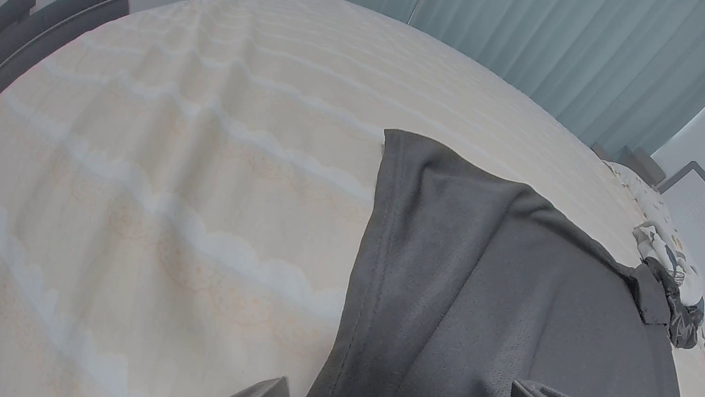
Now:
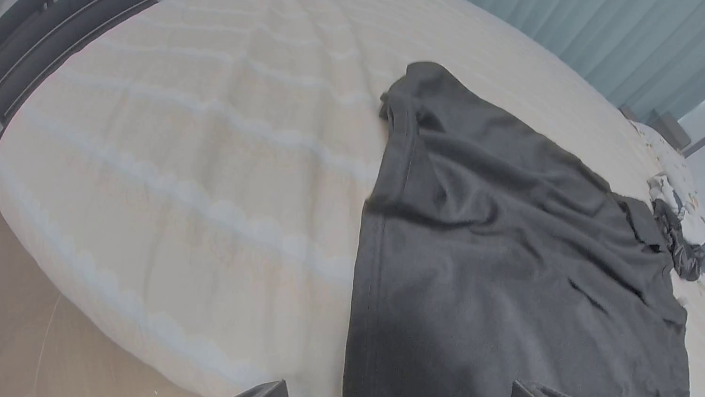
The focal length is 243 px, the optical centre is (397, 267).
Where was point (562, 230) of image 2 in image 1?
out of view
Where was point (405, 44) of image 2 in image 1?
[322, 82]
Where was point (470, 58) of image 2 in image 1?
[423, 98]
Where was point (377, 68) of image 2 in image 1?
[245, 126]
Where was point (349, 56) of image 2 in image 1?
[205, 110]
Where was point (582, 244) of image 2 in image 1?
out of view
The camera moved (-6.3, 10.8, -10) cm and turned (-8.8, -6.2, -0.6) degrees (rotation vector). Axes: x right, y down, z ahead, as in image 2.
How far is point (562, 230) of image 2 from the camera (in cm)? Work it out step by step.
Same point in image 1: out of view, so can't triangulate
Depth ~ 21.3 cm
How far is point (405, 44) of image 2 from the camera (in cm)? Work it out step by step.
Same point in image 1: (322, 82)
Lens distortion: too large to triangulate
Depth ~ 27.4 cm
